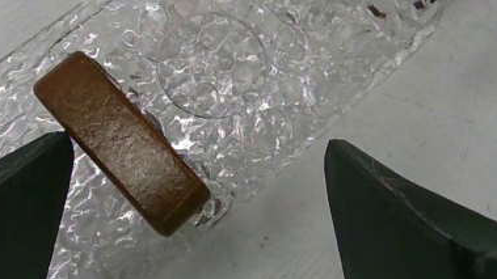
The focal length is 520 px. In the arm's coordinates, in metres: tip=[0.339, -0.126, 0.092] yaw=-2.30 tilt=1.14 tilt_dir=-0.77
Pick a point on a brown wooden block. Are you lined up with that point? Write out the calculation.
Brown wooden block: at (78, 91)
Where the gripper would land if it went straight down: (194, 152)
Error right in the picture ≈ -0.034 m
Error up in the picture ≈ 0.015 m
Picture right, in the arm's axes = (cos(yaw), sin(yaw)) = (cos(-2.30), sin(-2.30)) = (-0.666, -0.746)
Picture up, in the arm's axes = (-sin(yaw), cos(yaw)) = (0.746, -0.666)
Move = error right * picture right + error up * picture up = -0.034 * (-0.666, -0.746) + 0.015 * (0.746, -0.666) = (0.034, 0.015) m
New position = tip + move = (0.339, -0.126) + (0.034, 0.015) = (0.373, -0.111) m
Distance to move = sqrt(0.034^2 + 0.015^2) = 0.037 m
Lined up (within 0.02 m)? 0.037 >= 0.02, so no
